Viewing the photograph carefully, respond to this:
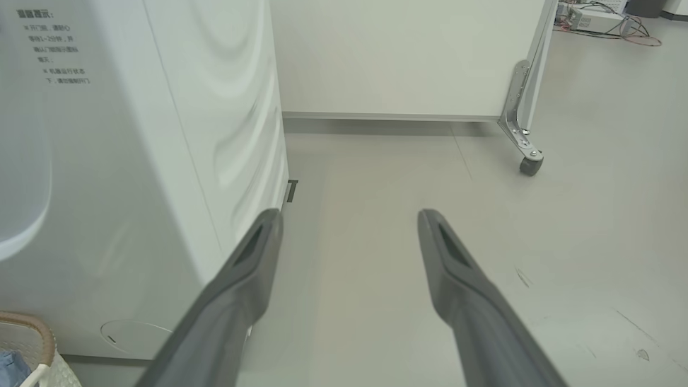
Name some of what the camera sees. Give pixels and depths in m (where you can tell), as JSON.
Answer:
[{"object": "basket", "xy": [37, 348]}, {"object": "white wheeled partition", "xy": [523, 145], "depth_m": 0.872}]

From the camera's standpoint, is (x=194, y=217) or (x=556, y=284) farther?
(x=556, y=284)

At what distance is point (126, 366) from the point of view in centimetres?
45.9

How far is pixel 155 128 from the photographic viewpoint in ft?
0.800

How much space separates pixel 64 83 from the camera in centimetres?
20.7

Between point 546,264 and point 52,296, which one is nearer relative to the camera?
point 52,296

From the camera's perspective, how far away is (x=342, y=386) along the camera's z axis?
0.451 m

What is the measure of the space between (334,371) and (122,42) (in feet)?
1.455

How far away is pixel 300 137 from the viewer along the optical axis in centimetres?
103.1

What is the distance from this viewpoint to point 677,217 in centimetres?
73.7

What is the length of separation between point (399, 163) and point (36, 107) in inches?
30.38

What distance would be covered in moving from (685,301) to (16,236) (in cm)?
92.5

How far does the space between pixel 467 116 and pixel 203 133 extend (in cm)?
79.3

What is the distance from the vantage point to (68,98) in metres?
0.213

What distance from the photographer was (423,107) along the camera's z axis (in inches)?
36.93

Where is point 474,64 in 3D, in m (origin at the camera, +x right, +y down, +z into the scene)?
(0.316, -0.316, 0.872)

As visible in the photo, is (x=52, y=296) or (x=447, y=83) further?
(x=447, y=83)

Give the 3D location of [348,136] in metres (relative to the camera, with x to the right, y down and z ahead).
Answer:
(0.007, -0.166, 1.030)
